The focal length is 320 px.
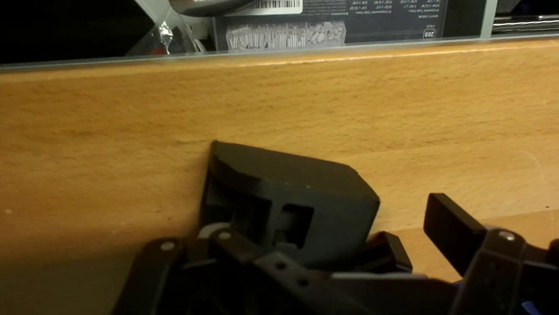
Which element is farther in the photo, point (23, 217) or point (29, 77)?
point (23, 217)

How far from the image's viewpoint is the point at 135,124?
0.166 meters

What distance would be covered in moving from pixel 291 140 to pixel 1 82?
143 millimetres

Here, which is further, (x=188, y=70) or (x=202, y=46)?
(x=202, y=46)

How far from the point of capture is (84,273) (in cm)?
19.4

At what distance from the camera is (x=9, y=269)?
18.6 cm

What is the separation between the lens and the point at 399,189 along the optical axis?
0.206m

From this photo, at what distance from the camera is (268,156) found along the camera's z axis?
0.173 metres

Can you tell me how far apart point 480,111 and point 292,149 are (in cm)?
11.7

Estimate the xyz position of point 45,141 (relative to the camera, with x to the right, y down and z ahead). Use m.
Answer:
(-0.120, -0.009, 0.163)

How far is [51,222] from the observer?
0.179m

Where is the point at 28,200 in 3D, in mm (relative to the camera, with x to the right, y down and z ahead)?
(-136, 22, 173)

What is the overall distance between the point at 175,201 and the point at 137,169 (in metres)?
0.028

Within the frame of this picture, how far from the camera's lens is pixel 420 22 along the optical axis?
0.955 feet

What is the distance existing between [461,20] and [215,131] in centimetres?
25.1

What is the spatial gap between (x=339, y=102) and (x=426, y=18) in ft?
0.585

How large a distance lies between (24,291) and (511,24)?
18.58 inches

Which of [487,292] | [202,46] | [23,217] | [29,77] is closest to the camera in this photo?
[487,292]

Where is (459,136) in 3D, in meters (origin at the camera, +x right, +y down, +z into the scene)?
(0.110, -0.014, 0.198)

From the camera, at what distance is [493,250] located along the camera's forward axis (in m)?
0.103

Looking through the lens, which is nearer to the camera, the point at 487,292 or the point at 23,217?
the point at 487,292

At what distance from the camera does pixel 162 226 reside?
0.190 metres

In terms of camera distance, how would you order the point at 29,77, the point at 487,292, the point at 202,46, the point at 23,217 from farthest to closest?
the point at 202,46 → the point at 23,217 → the point at 29,77 → the point at 487,292
